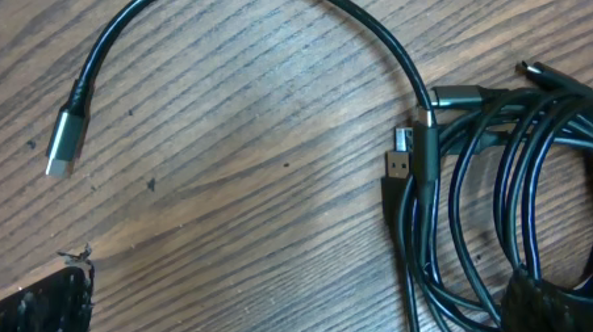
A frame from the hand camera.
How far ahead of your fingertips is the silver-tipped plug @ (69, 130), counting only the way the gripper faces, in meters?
0.103 m
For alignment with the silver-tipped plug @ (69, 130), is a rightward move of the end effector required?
No
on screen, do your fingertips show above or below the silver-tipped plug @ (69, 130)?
Below
